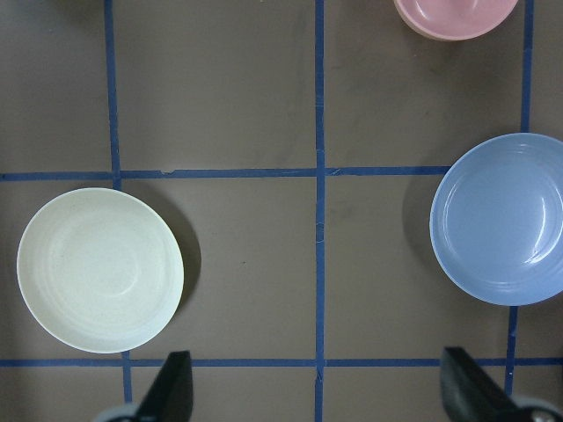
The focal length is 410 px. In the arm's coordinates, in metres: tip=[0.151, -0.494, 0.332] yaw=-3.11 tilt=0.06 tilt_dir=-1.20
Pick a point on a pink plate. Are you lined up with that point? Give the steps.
Pink plate: pixel (438, 19)
Where the gripper would land: (300, 243)
Gap right in the image ≈ 0.158 m
Gap up in the image ≈ 0.251 m
Image right, in the arm's axes = (cos(yaw), sin(yaw)) = (cos(-3.11), sin(-3.11)) = (-1.000, -0.032)
Image up, in the arm's axes = (-sin(yaw), cos(yaw)) = (0.032, -1.000)
Move = gap right · image right + gap up · image up = 0.158 · (-1.000, -0.032) + 0.251 · (0.032, -1.000) = (-0.150, -0.256) m
Goal = tip + move = (0.151, -0.494) + (-0.150, -0.256) = (0.001, -0.750) m
Distance to move = √((-0.150)² + (-0.256)²) = 0.297 m
Lined up (within 0.02 m)? 0.297 ≥ 0.02, so no
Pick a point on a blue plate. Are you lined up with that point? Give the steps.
Blue plate: pixel (497, 206)
Where the gripper would land: (300, 243)
Gap right in the image ≈ 0.233 m
Gap up in the image ≈ 0.042 m
Image right, in the arm's axes = (cos(yaw), sin(yaw)) = (cos(-3.11), sin(-3.11)) = (-1.000, -0.032)
Image up, in the arm's axes = (-sin(yaw), cos(yaw)) = (0.032, -1.000)
Move = gap right · image right + gap up · image up = 0.233 · (-1.000, -0.032) + 0.042 · (0.032, -1.000) = (-0.232, -0.049) m
Goal = tip + move = (0.151, -0.494) + (-0.232, -0.049) = (-0.081, -0.543) m
Distance to move = √((-0.232)² + (-0.049)²) = 0.237 m
Lined up (within 0.02 m)? 0.237 ≥ 0.02, so no
